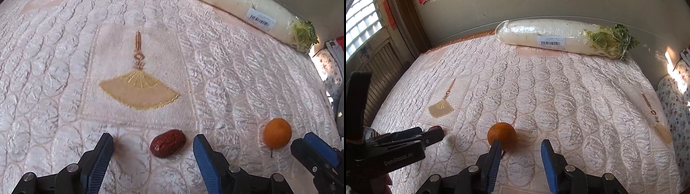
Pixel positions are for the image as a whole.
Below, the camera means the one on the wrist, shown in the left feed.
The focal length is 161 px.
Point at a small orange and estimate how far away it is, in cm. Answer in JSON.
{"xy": [277, 133], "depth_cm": 11.9}
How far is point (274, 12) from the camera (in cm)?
19.6
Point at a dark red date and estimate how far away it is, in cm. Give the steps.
Location: (168, 144)
Edge pixels: (150, 152), (185, 136)
Apparent size = sqrt((185 - 150)^2 + (152 - 136)^2) = 38 px
Actual size: about 3.0 cm
Distance from the camera = focal length * actual size / apparent size = 161 * 3.0 / 38 = 12.7 cm
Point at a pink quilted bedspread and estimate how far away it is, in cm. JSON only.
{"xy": [50, 59], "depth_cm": 15.6}
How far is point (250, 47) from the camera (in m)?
0.21
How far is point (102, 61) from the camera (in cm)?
16.2
